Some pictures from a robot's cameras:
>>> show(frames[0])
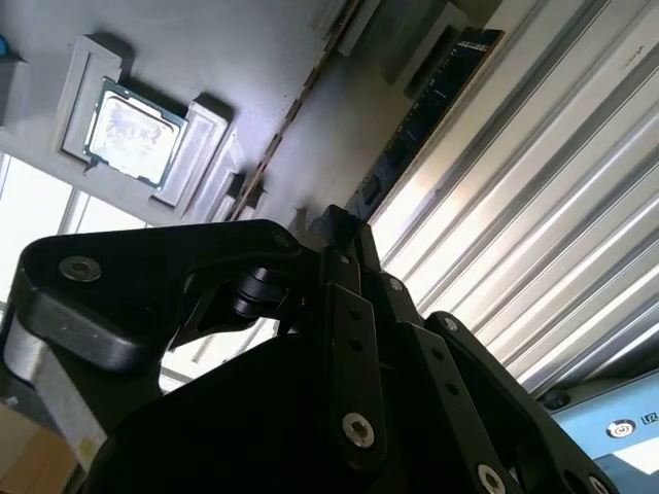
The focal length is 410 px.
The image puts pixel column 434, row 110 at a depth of 5.2 inches.
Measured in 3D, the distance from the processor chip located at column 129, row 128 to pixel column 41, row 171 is 2.6 inches.
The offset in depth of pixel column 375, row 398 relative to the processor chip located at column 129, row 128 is -4.2 inches.
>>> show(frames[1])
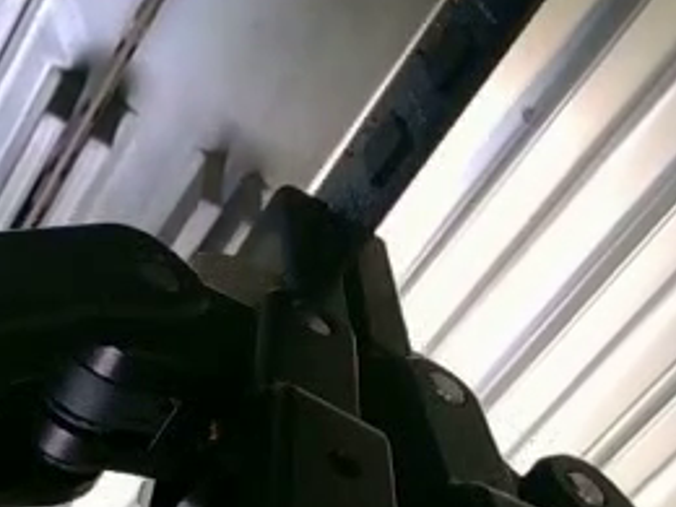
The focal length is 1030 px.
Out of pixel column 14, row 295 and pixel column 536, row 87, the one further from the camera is pixel column 536, row 87.
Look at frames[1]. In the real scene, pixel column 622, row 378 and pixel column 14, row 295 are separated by 8.3 inches, point to point.
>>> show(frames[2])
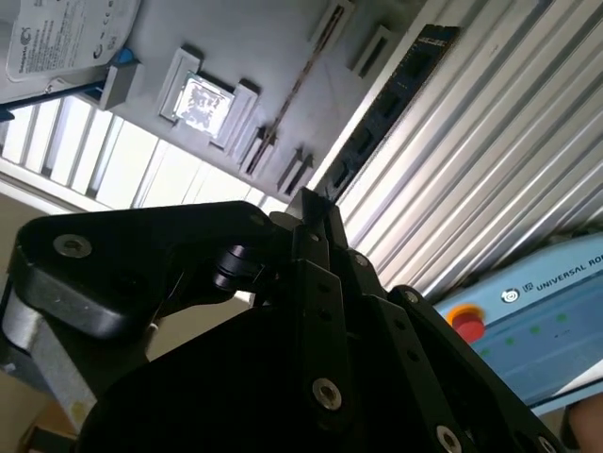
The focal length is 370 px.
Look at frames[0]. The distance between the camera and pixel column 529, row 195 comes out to 8.3 inches.
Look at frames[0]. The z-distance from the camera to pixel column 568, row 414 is 10.2 inches.
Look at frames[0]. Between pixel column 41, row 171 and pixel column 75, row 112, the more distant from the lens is pixel column 41, row 171.
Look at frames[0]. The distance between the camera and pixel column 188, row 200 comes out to 7.7 inches.
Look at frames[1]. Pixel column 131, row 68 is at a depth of 8.6 inches.
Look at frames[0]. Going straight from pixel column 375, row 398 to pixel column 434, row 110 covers 3.9 inches.
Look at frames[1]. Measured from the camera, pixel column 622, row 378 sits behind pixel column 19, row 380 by 7.0 inches.
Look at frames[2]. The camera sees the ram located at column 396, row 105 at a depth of 5.2 inches.
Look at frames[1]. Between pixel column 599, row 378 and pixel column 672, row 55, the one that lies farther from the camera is pixel column 599, row 378.
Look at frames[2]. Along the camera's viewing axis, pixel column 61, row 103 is 11.7 inches out.
